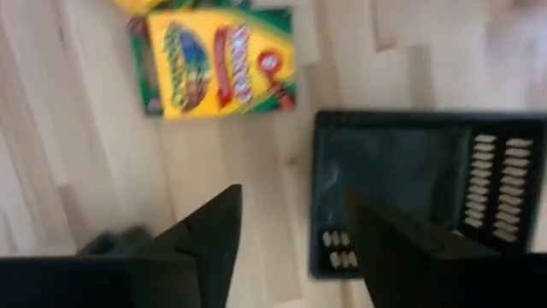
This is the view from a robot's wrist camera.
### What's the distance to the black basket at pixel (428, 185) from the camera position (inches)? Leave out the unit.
9.2

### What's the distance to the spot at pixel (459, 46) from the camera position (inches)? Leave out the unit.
8.6

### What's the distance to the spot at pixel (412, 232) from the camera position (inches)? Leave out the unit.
2.7

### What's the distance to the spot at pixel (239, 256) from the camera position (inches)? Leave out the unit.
9.3

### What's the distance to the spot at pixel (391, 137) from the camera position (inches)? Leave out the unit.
8.8

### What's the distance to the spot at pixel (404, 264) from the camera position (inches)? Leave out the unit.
2.7

